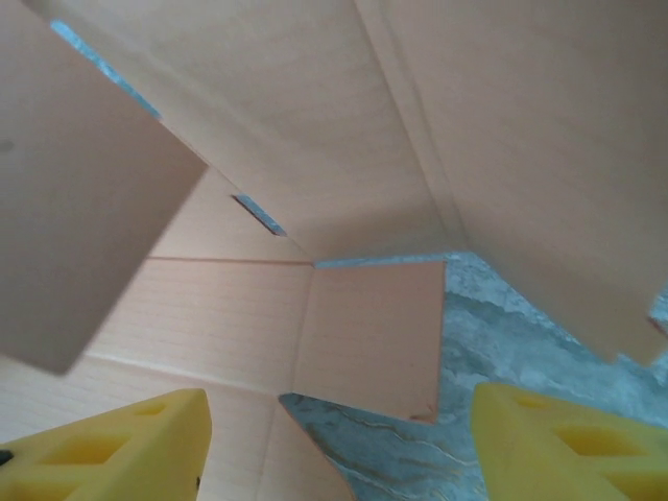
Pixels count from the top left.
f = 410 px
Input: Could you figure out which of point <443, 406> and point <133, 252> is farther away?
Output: It would be point <443, 406>.
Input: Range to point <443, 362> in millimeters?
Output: Somewhere near 152 mm.
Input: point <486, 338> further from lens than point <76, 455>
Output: yes
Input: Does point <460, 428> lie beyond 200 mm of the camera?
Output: no
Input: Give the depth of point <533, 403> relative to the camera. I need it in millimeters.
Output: I'd say 79 mm.
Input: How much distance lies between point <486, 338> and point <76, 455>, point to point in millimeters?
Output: Roughly 126 mm.
